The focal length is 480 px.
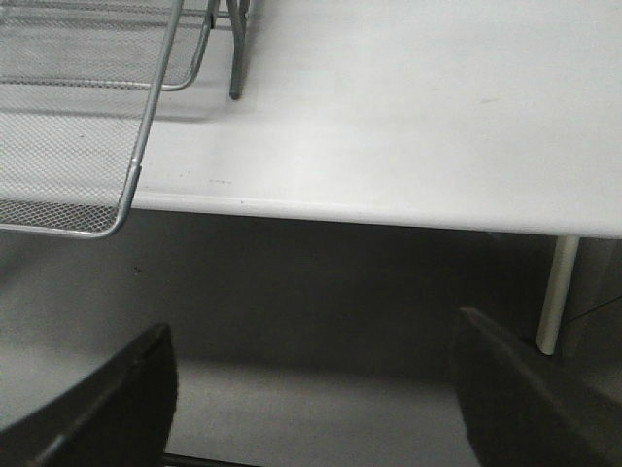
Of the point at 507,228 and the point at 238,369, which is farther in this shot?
the point at 238,369

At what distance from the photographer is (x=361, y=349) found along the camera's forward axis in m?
1.121

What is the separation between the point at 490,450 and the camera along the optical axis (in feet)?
0.313

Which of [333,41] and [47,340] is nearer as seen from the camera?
[333,41]

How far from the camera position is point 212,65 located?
49.6cm

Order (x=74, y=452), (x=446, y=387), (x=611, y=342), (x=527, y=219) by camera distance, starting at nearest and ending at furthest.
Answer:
1. (x=74, y=452)
2. (x=527, y=219)
3. (x=611, y=342)
4. (x=446, y=387)

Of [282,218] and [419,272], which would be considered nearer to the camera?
[282,218]

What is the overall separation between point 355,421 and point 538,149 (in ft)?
2.653

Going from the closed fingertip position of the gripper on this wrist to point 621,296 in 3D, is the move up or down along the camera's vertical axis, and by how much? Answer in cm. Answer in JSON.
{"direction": "down", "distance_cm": 8.3}

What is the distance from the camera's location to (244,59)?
1.631ft

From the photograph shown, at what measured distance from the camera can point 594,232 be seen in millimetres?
408

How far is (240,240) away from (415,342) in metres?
0.499

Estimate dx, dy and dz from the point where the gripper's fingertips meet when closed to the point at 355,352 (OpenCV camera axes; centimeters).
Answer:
(10.7, 27.2, 100.3)

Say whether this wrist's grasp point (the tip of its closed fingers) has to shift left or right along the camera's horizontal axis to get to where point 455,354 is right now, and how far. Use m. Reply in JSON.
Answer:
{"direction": "right", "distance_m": 0.031}

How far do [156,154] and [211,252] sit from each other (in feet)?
2.604

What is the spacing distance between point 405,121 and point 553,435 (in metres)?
0.411

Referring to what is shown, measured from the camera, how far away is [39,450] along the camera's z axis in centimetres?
6.5

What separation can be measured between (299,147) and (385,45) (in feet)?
0.488

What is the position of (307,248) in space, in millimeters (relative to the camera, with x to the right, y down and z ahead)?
(-1, 67, 1220)

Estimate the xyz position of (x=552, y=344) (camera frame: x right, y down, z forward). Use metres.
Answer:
(0.506, 0.254, 1.000)

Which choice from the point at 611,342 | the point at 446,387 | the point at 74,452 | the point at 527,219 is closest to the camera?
the point at 74,452

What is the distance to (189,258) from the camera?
1229 mm

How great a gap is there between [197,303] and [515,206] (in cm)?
91.8

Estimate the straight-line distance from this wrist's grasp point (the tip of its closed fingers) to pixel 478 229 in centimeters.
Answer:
33.7

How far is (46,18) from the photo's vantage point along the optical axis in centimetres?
52.5

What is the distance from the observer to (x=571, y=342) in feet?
3.126

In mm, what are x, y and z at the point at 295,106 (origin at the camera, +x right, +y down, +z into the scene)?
(-12, -114, 471)
